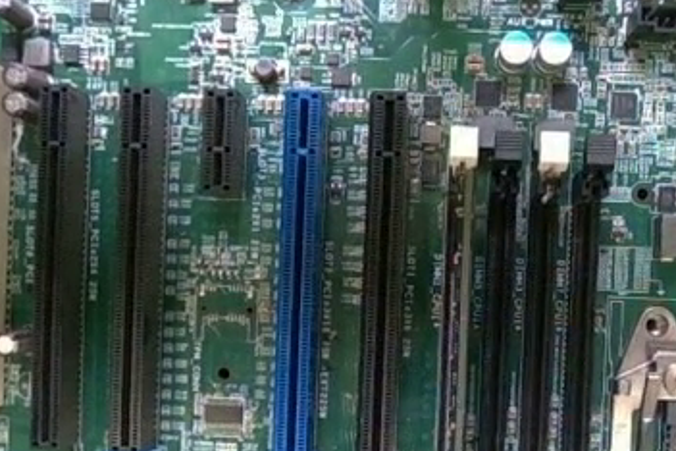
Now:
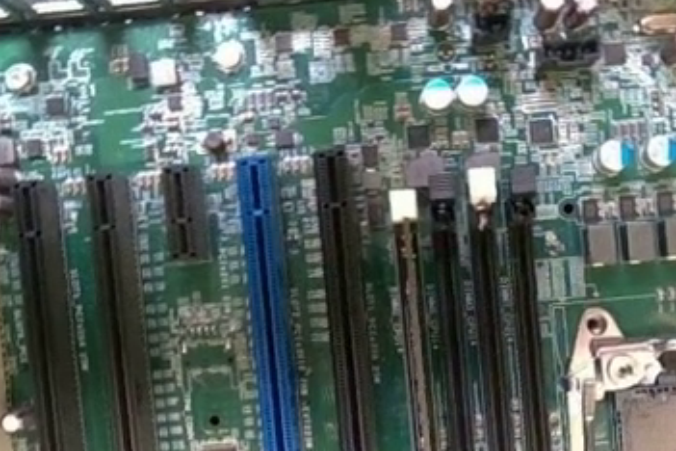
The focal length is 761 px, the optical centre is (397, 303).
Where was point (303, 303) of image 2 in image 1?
[337, 259]
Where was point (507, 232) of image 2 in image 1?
[572, 210]
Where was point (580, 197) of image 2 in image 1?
[657, 183]
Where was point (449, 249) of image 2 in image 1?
[506, 220]
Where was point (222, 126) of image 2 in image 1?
[276, 55]
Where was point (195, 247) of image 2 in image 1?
[229, 181]
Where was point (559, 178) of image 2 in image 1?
[637, 159]
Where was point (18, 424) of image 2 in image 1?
[12, 347]
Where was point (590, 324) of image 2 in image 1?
[649, 324]
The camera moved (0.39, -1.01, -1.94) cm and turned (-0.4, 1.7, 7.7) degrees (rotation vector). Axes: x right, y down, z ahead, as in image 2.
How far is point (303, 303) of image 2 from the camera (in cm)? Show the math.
Match in image 1: (337, 259)
Lens distortion: small
Without the rotation = (337, 259) rotated by (0.4, -1.7, -7.7) degrees = (309, 264)
Shift in y = 264 − 303 = -39 px
Pixels from centre = 264 − 303 = -39 px
Depth = (focal length × move down − pixels from centre × move ahead) / shift = (761 × (-1.01) − (-39) × (-1.94)) / (-39) = (-768.61 − 75.66) / (-39) = -844.27 / (-39) = 21.6 cm
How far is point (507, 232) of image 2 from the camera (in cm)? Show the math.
Match in image 1: (572, 210)
Lens distortion: small
Without the rotation = (572, 210) rotated by (0.4, -1.7, -7.7) degrees = (534, 184)
Shift in y = 184 − 232 = -48 px
Pixels from centre = 184 − 303 = -119 px
Depth = (focal length × move down − pixels from centre × move ahead) / shift = (761 × (-1.01) − (-119) × (-1.94)) / (-48) = (-768.61 − 230.86) / (-48) = -999.47 / (-48) = 20.8 cm
